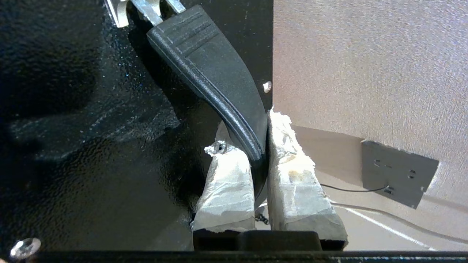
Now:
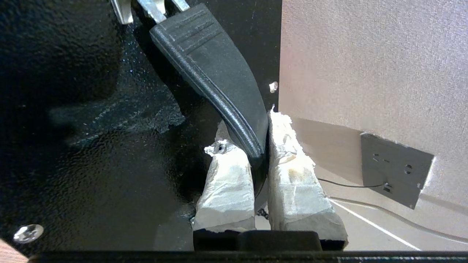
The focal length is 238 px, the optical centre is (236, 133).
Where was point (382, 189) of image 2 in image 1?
[383, 191]
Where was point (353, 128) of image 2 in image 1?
[352, 135]
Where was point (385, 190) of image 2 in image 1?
[386, 192]
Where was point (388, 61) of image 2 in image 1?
[393, 72]
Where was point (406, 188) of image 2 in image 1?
[409, 190]
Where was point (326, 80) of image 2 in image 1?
[324, 90]
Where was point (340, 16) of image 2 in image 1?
[340, 27]
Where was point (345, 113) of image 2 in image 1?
[345, 122]
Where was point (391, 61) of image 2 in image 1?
[395, 72]
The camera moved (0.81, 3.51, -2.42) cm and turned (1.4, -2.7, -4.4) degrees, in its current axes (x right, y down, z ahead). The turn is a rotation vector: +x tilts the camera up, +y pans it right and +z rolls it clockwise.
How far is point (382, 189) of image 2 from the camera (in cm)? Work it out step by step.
In image 1: (383, 191)
Lens distortion: small
Without the rotation = (383, 191) rotated by (-1.4, 2.7, 4.4) degrees = (395, 211)
Shift in y = 211 − 189 = 22 px
Pixels from centre = 211 − 133 = 78 px
Depth = (focal length × move down − pixels from centre × move ahead) / shift = (238 × 3.51 − 78 × (-2.42)) / 22 = (835.38 − (-188.76)) / 22 = 1024.14 / 22 = 46.6 cm
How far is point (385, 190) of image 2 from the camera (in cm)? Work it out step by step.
In image 1: (386, 192)
Lens distortion: small
Without the rotation = (386, 192) rotated by (-1.4, 2.7, 4.4) degrees = (398, 212)
Shift in y = 212 − 190 = 22 px
Pixels from centre = 212 − 133 = 79 px
Depth = (focal length × move down − pixels from centre × move ahead) / shift = (238 × 3.51 − 79 × (-2.42)) / 22 = (835.38 − (-191.18)) / 22 = 1026.56 / 22 = 46.7 cm
